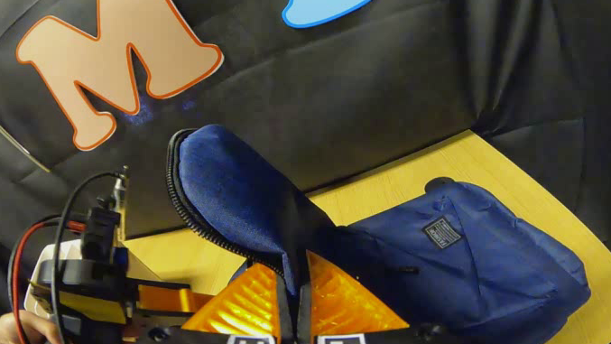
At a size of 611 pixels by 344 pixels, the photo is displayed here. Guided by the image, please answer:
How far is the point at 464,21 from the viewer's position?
0.387m

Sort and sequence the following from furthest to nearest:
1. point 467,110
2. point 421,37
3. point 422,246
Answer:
point 467,110 → point 421,37 → point 422,246

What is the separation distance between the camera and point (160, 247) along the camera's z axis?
2.191 feet

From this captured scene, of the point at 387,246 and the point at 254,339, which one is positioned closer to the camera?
the point at 254,339

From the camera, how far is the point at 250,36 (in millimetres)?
392

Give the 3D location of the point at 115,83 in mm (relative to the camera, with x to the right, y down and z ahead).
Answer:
(-334, -165, 405)

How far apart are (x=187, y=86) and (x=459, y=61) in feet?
1.595

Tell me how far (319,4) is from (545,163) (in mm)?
631

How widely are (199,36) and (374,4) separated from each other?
0.925 feet

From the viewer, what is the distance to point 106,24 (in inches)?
13.27

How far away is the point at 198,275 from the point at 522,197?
60.6 cm

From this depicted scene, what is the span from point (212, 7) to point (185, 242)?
1.947 feet

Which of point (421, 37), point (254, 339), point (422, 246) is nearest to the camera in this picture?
point (254, 339)

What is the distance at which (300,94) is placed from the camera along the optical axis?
461 mm

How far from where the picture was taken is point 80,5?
0.305 metres

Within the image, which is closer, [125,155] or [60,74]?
[60,74]

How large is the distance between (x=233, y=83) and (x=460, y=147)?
45.6 cm

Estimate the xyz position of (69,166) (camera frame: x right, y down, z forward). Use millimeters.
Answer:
(-550, 9, 512)

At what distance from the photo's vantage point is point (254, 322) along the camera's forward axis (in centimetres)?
9.0

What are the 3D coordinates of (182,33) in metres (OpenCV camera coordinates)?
(-0.194, -0.240, 0.374)

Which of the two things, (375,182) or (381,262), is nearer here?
(381,262)

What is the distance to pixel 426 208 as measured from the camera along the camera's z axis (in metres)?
0.381

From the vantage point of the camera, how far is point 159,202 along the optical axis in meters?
0.610
